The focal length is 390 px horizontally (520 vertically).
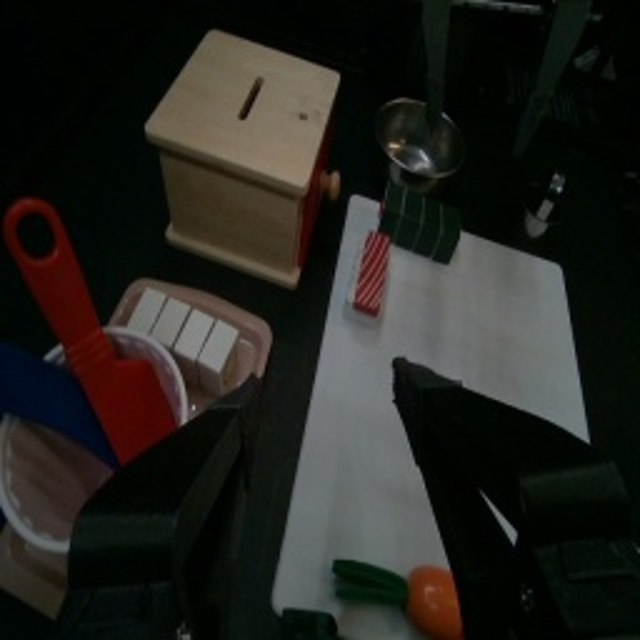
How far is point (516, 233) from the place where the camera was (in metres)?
0.520

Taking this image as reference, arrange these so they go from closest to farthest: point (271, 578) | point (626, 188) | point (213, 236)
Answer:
point (271, 578) < point (213, 236) < point (626, 188)

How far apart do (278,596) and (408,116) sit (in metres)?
0.480

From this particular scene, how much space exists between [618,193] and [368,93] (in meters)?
0.397

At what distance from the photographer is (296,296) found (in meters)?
0.425

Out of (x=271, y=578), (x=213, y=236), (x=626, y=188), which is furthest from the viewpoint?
(x=626, y=188)

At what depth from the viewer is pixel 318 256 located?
455mm

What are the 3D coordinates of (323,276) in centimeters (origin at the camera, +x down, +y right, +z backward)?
(-3.9, 0.3, -44.3)

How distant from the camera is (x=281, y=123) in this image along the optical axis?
1.264 feet

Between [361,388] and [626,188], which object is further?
[626,188]

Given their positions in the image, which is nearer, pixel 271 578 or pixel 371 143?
pixel 271 578

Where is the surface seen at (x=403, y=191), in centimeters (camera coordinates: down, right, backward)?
(-11.9, 9.9, -47.1)

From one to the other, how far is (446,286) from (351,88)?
30.8 centimetres

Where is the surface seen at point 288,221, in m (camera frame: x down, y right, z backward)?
(-0.075, -0.032, -0.387)

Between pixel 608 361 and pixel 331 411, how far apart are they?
33.2 cm

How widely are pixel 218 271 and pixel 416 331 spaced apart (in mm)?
220

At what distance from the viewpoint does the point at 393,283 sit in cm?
45.2

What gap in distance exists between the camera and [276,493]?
33.4 cm

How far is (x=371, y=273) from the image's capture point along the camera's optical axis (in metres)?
0.416

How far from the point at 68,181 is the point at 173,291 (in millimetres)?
185

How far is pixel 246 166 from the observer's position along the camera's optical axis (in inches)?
13.97

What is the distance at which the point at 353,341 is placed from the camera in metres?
0.409
